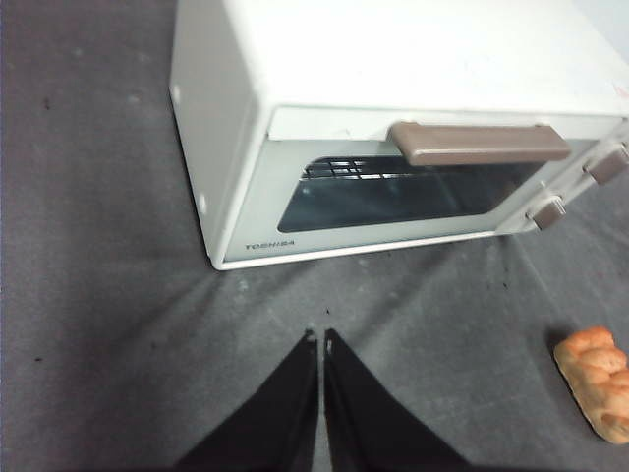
Query: In the end effector's frame, what displacement reaches the handle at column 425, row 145?
Result: right by 57 millimeters; up by 32 millimeters; forward by 136 millimeters
Query: What is the separation between the fingertips and the bread?
Result: 397 millimeters
